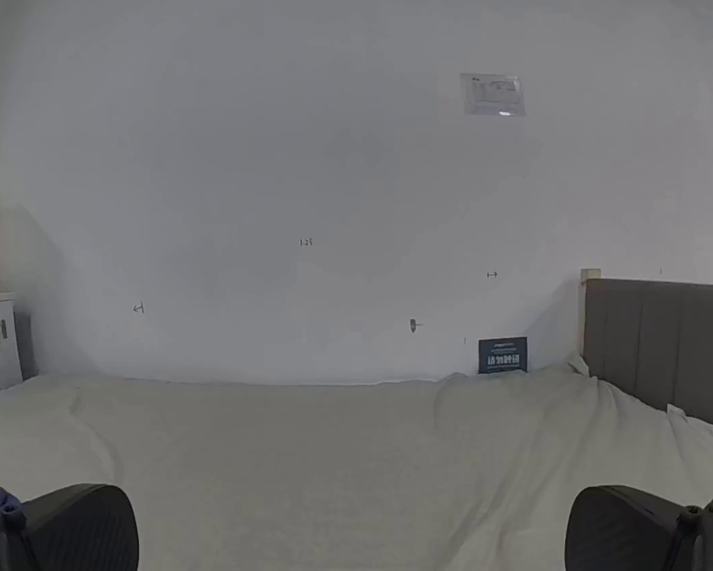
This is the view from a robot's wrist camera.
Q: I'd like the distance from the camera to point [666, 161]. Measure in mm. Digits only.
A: 1188
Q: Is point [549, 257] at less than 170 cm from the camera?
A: Yes
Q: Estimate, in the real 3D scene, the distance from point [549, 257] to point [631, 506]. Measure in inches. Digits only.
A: 52.0
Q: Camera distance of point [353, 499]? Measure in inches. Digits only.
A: 21.2
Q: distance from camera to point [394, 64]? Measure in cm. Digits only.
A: 122.2
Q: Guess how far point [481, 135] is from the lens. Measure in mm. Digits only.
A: 1222
